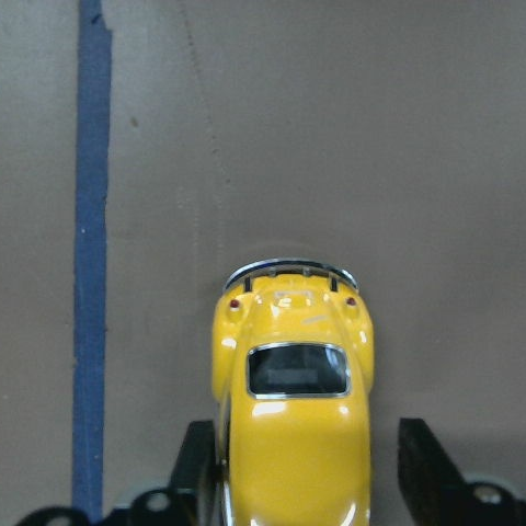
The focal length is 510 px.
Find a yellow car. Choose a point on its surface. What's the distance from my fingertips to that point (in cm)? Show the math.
Where the fingertips would meet: at (305, 450), depth ≈ 16.0 cm
Yellow car: at (293, 416), depth ≈ 12.9 cm
Ahead = object depth − fingertip depth = 12.9 − 16.0 = -3.1 cm
Right of the fingertips ≈ -0.5 cm
Down from the fingertips ≈ -2.0 cm
Distance = √(ahead² + right² + down²) = √((-3.1)² + (-0.5)² + (-2.0)²) = 3.7 cm
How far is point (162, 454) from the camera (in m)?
0.17
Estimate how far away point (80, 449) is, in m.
0.17
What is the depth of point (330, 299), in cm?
15.1
